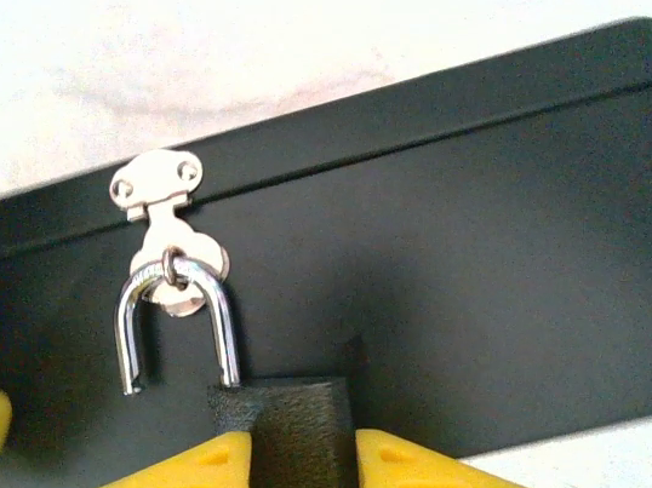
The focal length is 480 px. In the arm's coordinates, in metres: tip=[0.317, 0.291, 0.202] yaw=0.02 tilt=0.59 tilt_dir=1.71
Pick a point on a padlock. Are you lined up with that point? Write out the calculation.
Padlock: pixel (304, 484)
Going straight down, the gripper lands at: (304, 457)
Gap right in the picture ≈ 0.001 m
Gap up in the picture ≈ -0.003 m
Picture right, in the arm's axes = (cos(yaw), sin(yaw)) = (cos(0.02), sin(0.02)) = (1.000, 0.020)
Picture up, in the arm's axes = (-sin(yaw), cos(yaw)) = (-0.020, 1.000)
Move = gap right × picture right + gap up × picture up = 0.001 × (1.000, 0.020) + (-0.003) × (-0.020, 1.000) = (0.001, -0.003) m
Target = tip + move = (0.317, 0.291) + (0.001, -0.003) = (0.318, 0.288) m
Distance to move = √(0.001² + (-0.003)²) = 0.003 m
Lined up (within 0.02 m)? 0.003 < 0.02, so yes
